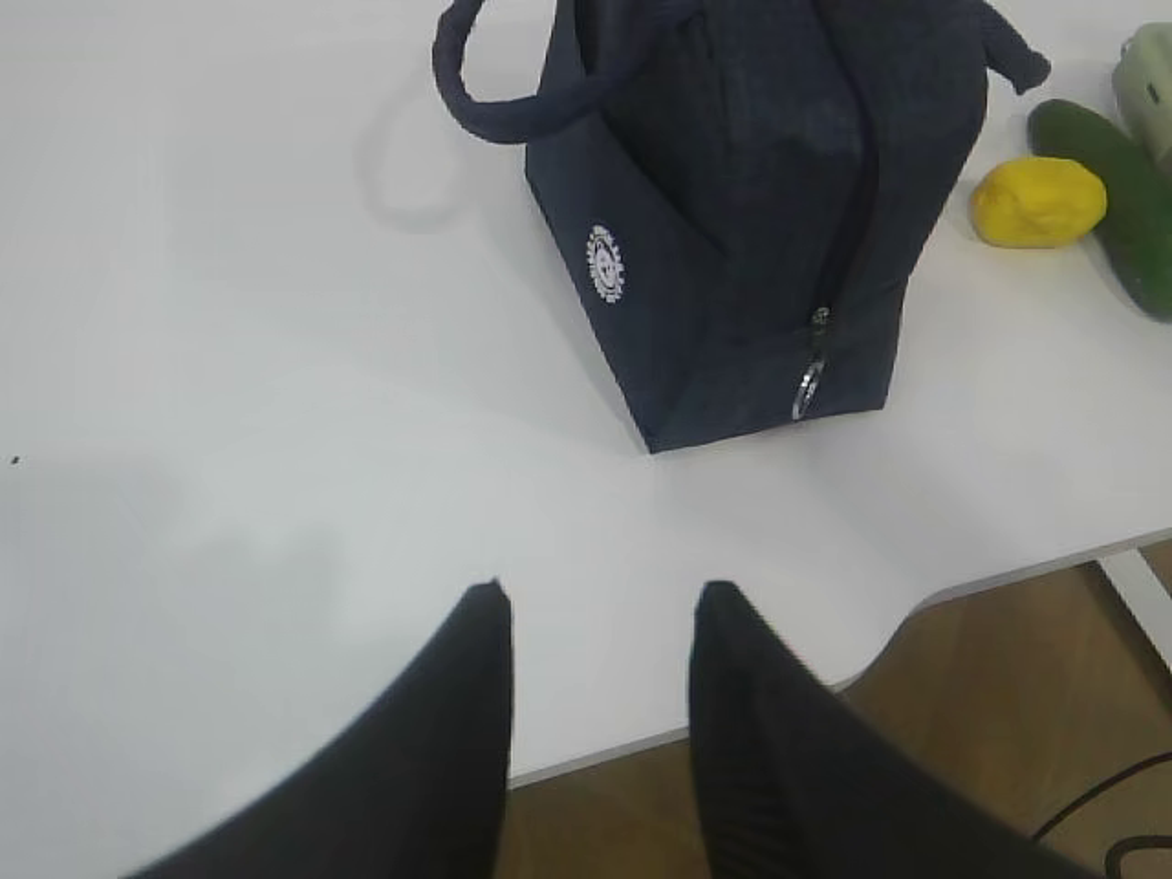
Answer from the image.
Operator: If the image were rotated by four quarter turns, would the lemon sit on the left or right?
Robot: right
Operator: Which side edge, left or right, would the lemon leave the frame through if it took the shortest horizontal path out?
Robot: right
